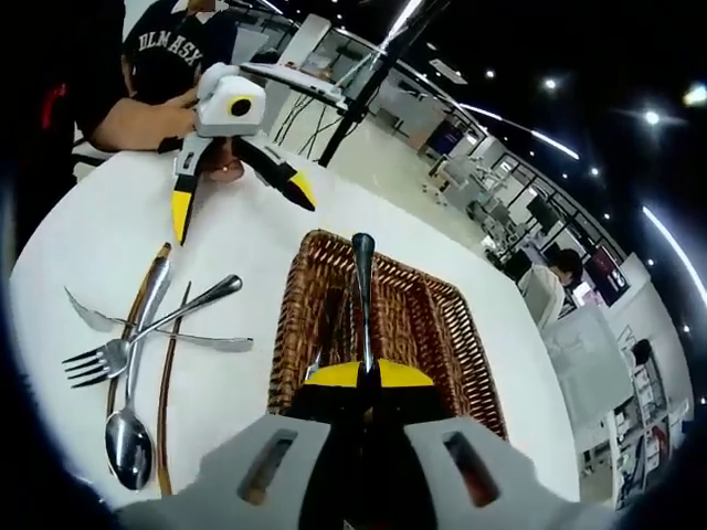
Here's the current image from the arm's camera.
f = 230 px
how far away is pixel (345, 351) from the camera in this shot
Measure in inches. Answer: 8.7 in or so.
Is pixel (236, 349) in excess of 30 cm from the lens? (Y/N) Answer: N.
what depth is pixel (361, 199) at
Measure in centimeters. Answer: Roughly 49.4 cm from the viewpoint.
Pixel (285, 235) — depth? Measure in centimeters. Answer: 29.2 cm or so.
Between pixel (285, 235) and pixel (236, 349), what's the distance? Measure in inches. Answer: Estimated: 6.5 in.
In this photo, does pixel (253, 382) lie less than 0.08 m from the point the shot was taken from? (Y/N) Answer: N.
